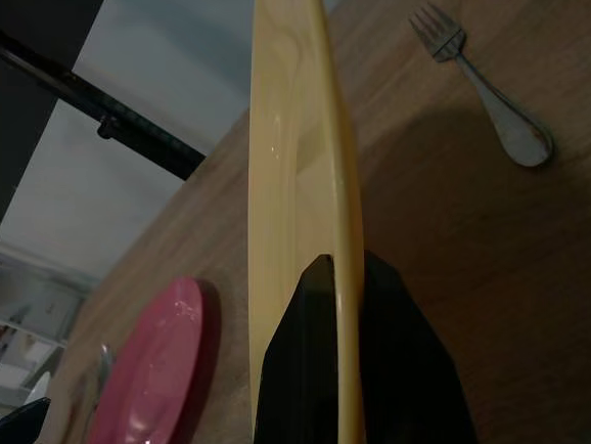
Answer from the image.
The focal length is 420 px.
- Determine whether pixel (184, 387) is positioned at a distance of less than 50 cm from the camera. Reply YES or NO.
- YES.
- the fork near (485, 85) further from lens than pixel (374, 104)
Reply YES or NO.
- NO.
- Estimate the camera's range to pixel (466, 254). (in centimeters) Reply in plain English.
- The depth is 16.3 cm.
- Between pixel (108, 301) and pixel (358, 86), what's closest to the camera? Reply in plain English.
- Pixel (358, 86), I think.
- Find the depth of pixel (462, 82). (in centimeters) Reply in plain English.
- 21.1 cm or so.
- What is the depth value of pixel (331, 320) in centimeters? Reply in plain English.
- Maybe 7.1 cm.
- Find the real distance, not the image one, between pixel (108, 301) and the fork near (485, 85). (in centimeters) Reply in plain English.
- Roughly 66.0 cm.
